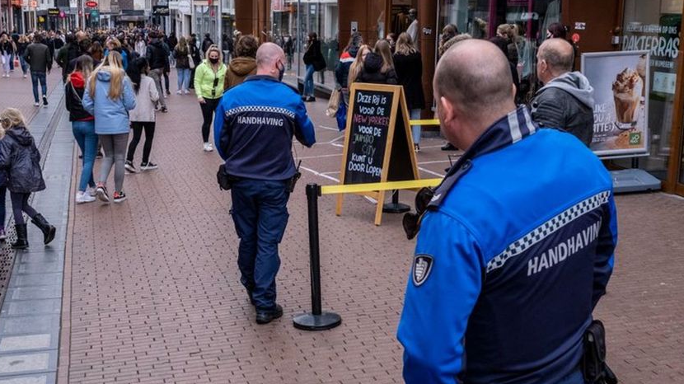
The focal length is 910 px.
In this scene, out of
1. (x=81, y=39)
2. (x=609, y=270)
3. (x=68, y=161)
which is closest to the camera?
(x=609, y=270)

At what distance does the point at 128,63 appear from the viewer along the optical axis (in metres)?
23.3

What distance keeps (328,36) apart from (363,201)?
603 inches

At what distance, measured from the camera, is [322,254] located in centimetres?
834

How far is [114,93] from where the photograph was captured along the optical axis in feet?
34.5

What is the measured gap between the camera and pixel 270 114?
622 cm

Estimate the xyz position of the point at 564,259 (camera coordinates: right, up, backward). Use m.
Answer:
(0.62, -0.19, -2.51)

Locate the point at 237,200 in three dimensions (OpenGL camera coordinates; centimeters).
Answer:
(-72, -6, -632)

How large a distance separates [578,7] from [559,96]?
20.8ft

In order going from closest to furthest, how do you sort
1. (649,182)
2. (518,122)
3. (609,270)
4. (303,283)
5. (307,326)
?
(518,122) < (609,270) < (307,326) < (303,283) < (649,182)

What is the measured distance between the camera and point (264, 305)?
6411 millimetres

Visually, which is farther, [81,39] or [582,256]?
[81,39]

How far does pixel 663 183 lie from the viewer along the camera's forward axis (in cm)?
1093

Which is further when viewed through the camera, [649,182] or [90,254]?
[649,182]

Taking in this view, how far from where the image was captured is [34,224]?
936 cm

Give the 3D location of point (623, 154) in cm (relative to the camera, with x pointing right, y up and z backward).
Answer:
(337, 45, -1084)

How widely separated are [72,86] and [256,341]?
634 cm

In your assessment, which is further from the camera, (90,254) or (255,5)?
(255,5)

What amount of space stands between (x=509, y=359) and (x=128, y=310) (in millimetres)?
4825

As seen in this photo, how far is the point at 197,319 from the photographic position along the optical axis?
657cm

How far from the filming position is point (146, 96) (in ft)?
40.7

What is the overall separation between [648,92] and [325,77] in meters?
15.7

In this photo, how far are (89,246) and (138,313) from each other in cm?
221
